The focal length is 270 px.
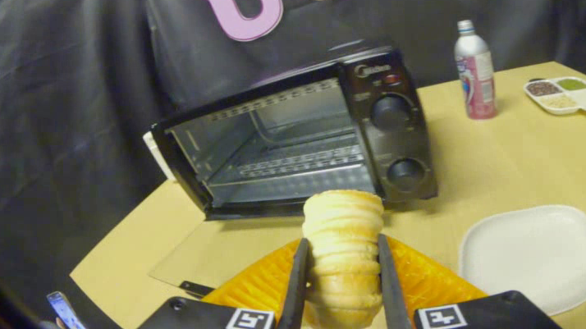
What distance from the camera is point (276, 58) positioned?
2.483 ft

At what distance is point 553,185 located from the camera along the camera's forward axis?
202 millimetres

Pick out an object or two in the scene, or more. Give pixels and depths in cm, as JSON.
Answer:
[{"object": "tan table", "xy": [552, 158], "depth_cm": 23.0}]

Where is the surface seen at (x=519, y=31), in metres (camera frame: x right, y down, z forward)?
(0.578, -0.391, 0.425)

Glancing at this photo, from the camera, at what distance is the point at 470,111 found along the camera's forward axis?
396 millimetres

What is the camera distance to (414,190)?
25.9 centimetres

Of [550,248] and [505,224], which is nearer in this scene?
[550,248]

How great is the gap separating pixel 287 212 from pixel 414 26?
598 millimetres

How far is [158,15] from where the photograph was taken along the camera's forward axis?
2.628 feet

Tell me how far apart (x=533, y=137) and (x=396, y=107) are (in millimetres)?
281

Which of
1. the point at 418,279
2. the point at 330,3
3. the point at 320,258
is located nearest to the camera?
the point at 418,279

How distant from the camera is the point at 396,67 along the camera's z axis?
7.65 inches

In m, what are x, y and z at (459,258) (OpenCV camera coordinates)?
(0.144, 0.105, 0.197)

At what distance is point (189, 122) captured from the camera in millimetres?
321

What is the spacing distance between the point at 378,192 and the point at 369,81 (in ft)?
0.434

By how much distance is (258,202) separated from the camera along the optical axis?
36.9 centimetres

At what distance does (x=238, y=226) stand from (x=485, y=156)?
383 mm

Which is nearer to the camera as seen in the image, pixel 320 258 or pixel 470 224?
pixel 320 258
